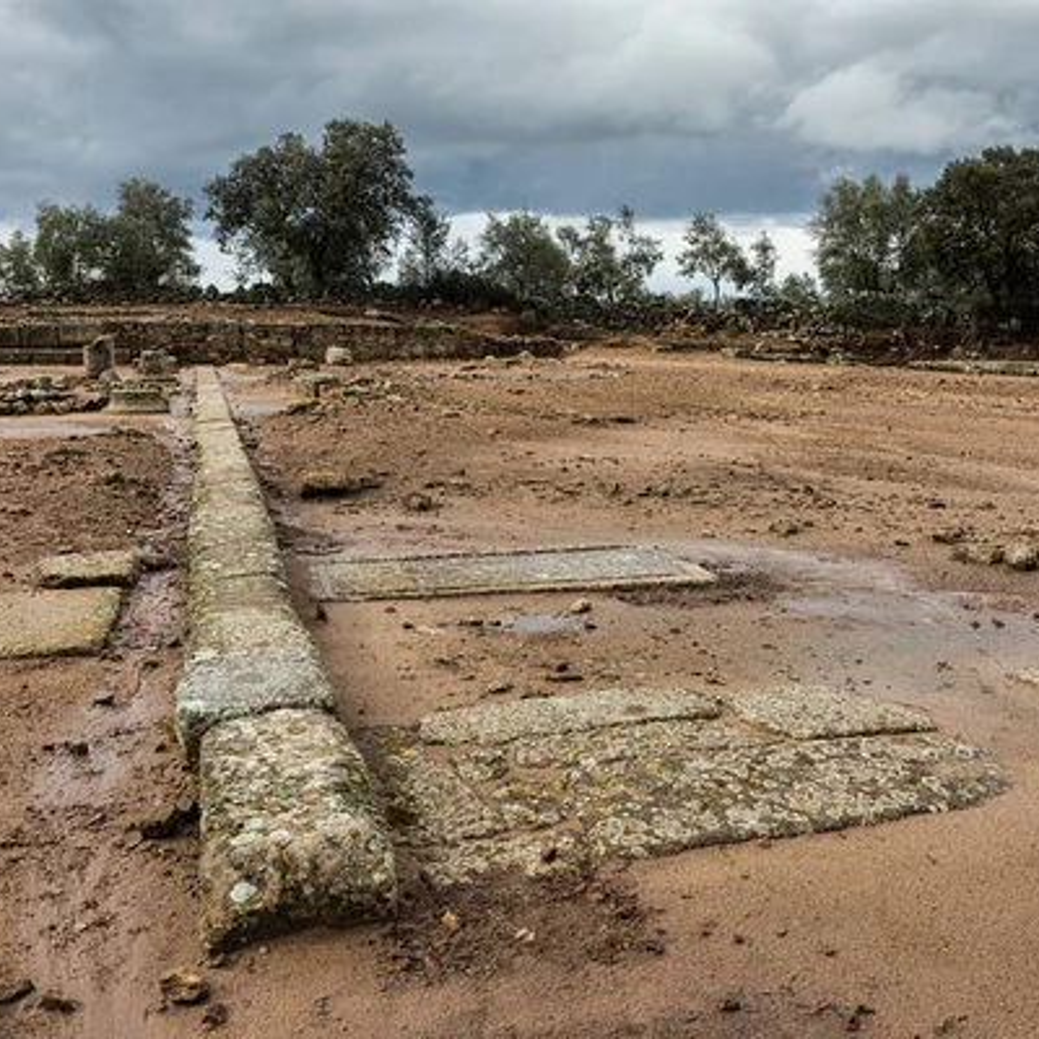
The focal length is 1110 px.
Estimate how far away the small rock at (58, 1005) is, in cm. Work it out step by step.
Edges: (38, 999), (78, 1008)
Actual span ≈ 9.9 cm
Span in the image = √((78 − 38)² + (1008 − 999)²) = 41 px
Depth = focal length × actual span / span in the image = 1110 × 9.9 / 41 = 268.0 cm
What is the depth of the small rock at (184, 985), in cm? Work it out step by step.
Edges: (158, 987), (211, 987)
Actual span ≈ 12.8 cm
Span in the image = 211 − 158 = 53 px
Depth = focal length × actual span / span in the image = 1110 × 12.8 / 53 = 268.1 cm
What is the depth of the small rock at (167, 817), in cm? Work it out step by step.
Edges: (139, 835), (198, 806)
Actual span ≈ 20.8 cm
Span in the image = √((198 − 139)² + (835 − 806)²) = 66 px
Depth = focal length × actual span / span in the image = 1110 × 20.8 / 66 = 349.8 cm
